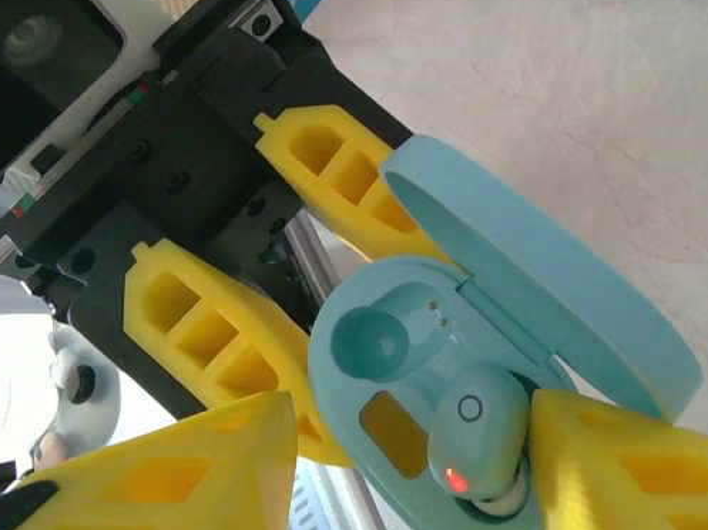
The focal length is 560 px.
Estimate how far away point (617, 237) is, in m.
0.366
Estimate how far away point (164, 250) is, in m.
0.117
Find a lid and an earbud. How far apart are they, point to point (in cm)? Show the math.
Lid: pixel (526, 262), depth ≈ 7.4 cm
Earbud: pixel (477, 430), depth ≈ 8.6 cm
Gap across the image ≈ 2.8 cm
Depth gap = 8.6 - 7.4 = 1.2 cm
Straight-line distance = sqrt(gap across the image^2 + depth gap^2) = sqrt(2.8^2 + 1.2^2) = 3.0 cm
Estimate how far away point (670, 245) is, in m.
0.346
